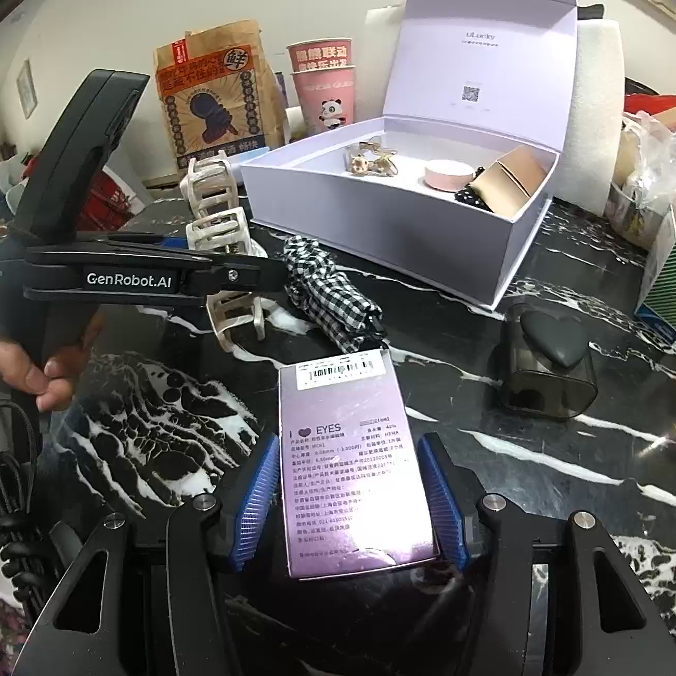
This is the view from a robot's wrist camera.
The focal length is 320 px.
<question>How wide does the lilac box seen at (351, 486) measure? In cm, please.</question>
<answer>Probably around 4.9 cm.</answer>
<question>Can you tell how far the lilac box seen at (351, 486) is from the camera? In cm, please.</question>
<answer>10.4 cm, roughly.</answer>
